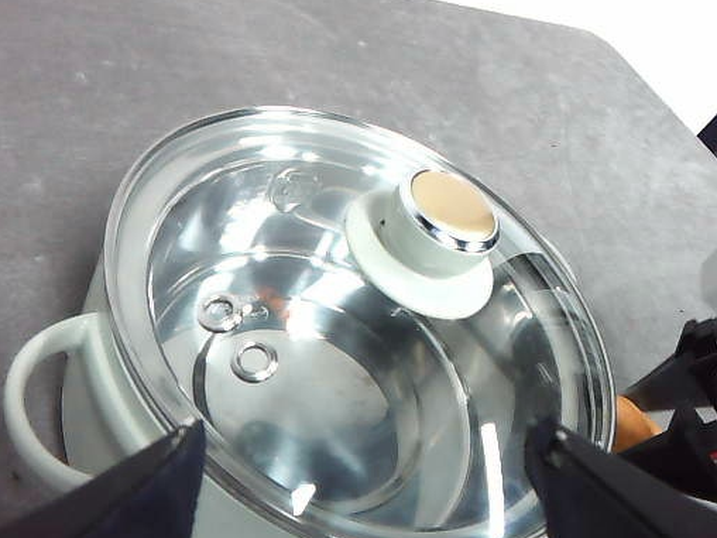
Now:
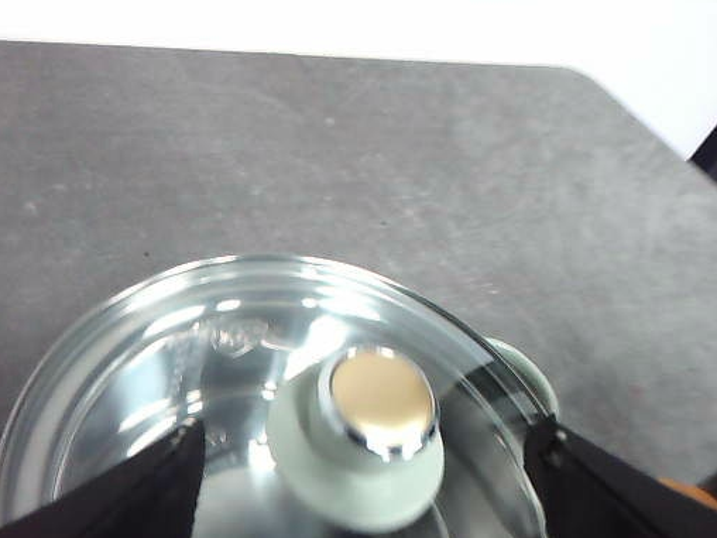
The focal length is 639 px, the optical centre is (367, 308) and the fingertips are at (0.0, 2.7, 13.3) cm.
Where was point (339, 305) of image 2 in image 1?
[394, 176]
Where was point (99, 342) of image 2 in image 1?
[188, 156]
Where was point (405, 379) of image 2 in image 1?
[473, 199]
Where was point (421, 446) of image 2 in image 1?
[482, 250]
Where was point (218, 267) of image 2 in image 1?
[291, 115]
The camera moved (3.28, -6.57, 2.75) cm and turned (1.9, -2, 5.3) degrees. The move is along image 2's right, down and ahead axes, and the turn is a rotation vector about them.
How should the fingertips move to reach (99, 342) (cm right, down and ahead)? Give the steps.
Match in image 1: (188, 156)
Lens distortion: small
Without the rotation = (188, 156) rotated by (-1.9, 2, -5.3) degrees = (201, 195)
Shift in y = 195 - 342 = -147 px
Pixels from centre = 195 - 308 = -113 px
Depth = (focal length * move down - pixels from centre * move ahead) / shift = (639 * (-6.57) - (-113) * 2.75) / (-147) = (-4198.23 - (-310.75)) / (-147) = -3887.48 / (-147) = 26.4 cm
Right of the camera = (x - centre x) * depth / focal length = (99 - 367) * 26.4 / 639 = -11.1 cm
Down from the camera = (y - centre y) * depth / focal length = (342 - 308) * 26.4 / 639 = 1.4 cm
Offset = (right, down, depth) - fingertips = (-11.1, 1.4, 26.4) - (0.0, 2.7, 13.3) = (-11.1, -1.3, 13.1) cm
Between the fingers? no
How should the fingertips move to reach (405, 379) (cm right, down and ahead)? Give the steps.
Match in image 1: (473, 199)
Lens distortion: small
Without the rotation = (473, 199) rotated by (-1.9, 2, -5.3) degrees = (486, 210)
Shift in y = 210 - 379 = -169 px
Pixels from centre = 210 - 308 = -98 px
Depth = (focal length * move down - pixels from centre * move ahead) / shift = (639 * (-6.57) - (-98) * 2.75) / (-169) = (-4198.23 - (-269.5)) / (-169) = -3928.73 / (-169) = 23.2 cm
Right of the camera = (x - centre x) * depth / focal length = (405 - 367) * 23.2 / 639 = 1.4 cm
Down from the camera = (y - centre y) * depth / focal length = (379 - 308) * 23.2 / 639 = 2.6 cm
Offset = (right, down, depth) - fingertips = (1.4, 2.6, 23.2) - (0.0, 2.7, 13.3) = (1.4, -0.1, 9.9) cm
Between the fingers? no
